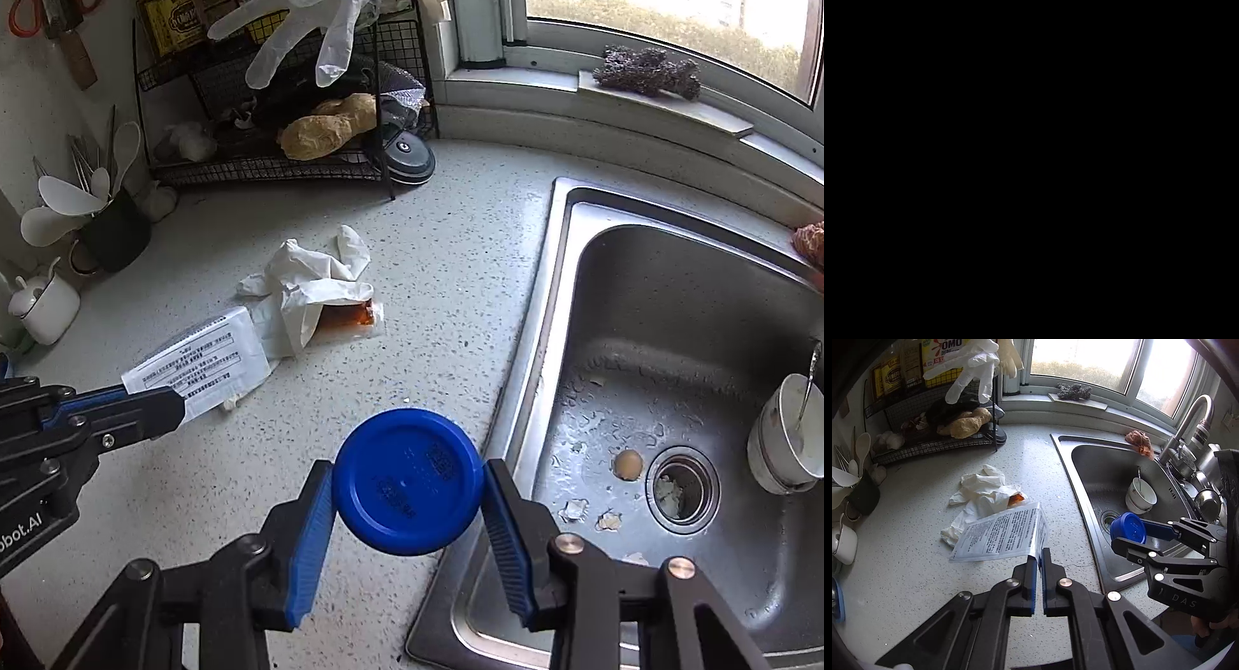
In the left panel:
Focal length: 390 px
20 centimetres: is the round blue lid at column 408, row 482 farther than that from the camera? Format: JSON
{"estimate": false}
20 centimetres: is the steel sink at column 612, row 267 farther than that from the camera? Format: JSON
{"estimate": true}
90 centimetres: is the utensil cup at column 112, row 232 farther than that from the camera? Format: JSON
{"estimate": false}
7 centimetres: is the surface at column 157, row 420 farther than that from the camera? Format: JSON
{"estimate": true}
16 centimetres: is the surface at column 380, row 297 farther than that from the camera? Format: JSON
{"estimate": true}
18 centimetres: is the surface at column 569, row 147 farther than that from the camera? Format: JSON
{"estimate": true}
